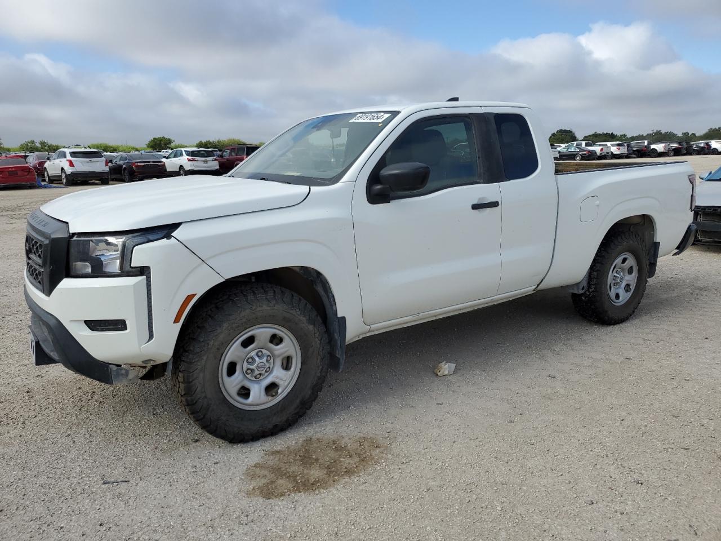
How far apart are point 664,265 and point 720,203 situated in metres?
1.41

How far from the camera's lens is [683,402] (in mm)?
3941

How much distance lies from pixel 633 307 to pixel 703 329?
583 millimetres

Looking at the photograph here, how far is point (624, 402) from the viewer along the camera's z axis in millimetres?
3939

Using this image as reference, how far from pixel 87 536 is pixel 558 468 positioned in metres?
2.26

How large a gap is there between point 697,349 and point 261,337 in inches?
139

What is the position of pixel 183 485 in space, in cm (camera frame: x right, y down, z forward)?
(-88, 107, 310)

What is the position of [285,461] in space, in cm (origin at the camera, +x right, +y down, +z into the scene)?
(-40, 102, 331)

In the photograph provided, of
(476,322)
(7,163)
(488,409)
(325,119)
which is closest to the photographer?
(488,409)

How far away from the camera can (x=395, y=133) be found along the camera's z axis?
3.92 meters

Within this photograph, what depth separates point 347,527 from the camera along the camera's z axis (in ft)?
9.02

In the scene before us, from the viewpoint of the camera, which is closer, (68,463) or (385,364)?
(68,463)

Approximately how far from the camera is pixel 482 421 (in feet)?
12.2

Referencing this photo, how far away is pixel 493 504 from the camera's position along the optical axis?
9.52 ft

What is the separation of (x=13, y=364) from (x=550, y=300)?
4922mm

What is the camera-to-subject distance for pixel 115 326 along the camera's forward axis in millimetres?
3041

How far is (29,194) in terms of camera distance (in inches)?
865

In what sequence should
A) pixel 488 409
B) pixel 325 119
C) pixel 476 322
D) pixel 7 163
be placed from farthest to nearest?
pixel 7 163 → pixel 476 322 → pixel 325 119 → pixel 488 409

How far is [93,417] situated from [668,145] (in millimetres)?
58892

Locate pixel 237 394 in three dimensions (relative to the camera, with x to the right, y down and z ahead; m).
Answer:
(-0.68, 0.69, 3.45)

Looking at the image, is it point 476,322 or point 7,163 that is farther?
point 7,163

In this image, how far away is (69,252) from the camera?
3115mm
